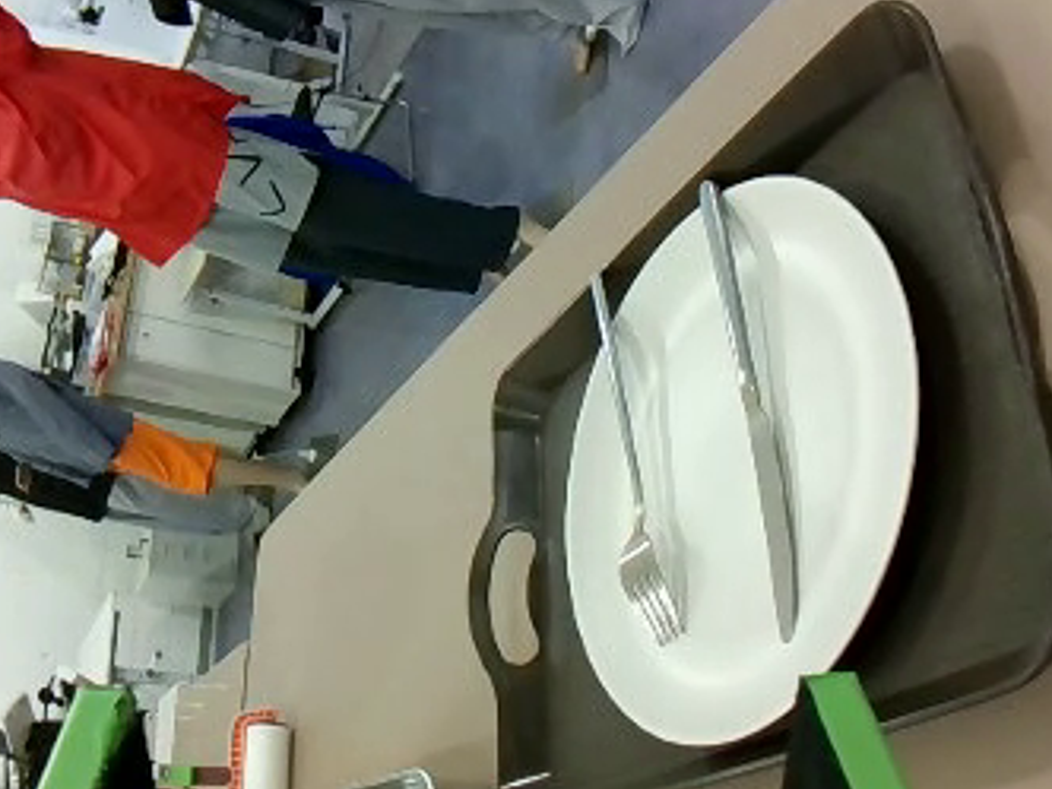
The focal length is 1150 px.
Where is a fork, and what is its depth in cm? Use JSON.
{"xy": [638, 562], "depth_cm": 54.6}
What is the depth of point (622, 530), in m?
0.578
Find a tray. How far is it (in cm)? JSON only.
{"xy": [964, 625], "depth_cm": 38.1}
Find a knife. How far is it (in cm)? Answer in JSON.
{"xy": [774, 489], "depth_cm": 47.5}
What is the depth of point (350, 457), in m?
1.076
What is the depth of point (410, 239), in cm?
278.5
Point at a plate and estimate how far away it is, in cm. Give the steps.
Pixel: (828, 315)
Edge pixels: (690, 742), (793, 178)
Span in pixels = sqrt((793 - 690)**2 + (742 - 178)**2) = 573 px
Physical span ~ 25.3 cm
Depth = focal length * physical span / span in pixels = 1150 * 25.3 / 573 = 50.8 cm
